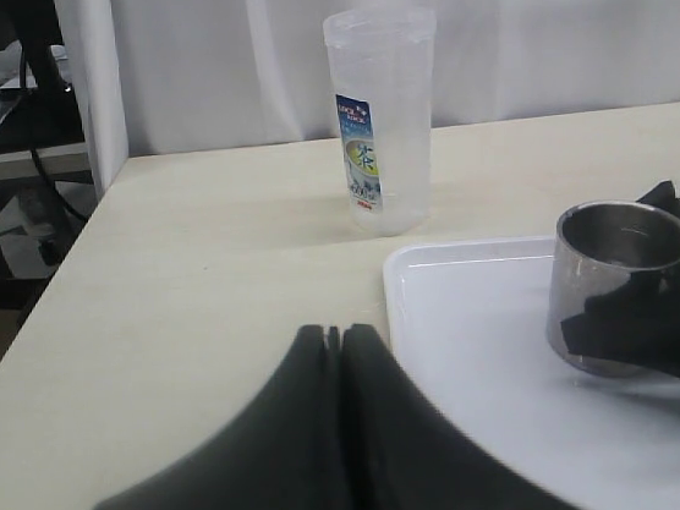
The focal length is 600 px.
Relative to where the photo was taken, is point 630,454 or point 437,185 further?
point 437,185

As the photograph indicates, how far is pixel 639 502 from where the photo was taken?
29.1 centimetres

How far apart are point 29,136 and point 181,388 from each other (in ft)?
1.777

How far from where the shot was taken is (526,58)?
0.641 metres

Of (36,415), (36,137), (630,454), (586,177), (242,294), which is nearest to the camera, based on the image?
(630,454)

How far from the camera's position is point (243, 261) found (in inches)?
19.48

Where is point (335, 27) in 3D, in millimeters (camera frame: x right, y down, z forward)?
(-3, -172, 453)

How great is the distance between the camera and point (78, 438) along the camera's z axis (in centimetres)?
36.0

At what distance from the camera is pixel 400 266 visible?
18.12 inches

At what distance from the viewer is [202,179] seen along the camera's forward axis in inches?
24.78

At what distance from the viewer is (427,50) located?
1.407 feet

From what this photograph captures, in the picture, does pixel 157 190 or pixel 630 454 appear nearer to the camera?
pixel 630 454

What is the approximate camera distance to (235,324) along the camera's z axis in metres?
0.429

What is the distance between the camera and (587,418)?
33.3 centimetres

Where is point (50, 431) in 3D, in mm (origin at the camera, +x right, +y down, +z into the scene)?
(-172, 105, 367)

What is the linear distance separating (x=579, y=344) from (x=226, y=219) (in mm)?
333

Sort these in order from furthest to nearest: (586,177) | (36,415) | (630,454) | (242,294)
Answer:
(586,177) → (242,294) → (36,415) → (630,454)

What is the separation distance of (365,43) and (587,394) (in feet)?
0.865

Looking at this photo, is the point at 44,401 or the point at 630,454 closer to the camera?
the point at 630,454

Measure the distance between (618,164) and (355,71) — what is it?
29.1cm

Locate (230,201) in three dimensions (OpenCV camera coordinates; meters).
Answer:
(-0.106, -0.052, 0.582)

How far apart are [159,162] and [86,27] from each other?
0.508 feet

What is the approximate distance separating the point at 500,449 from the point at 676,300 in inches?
4.57
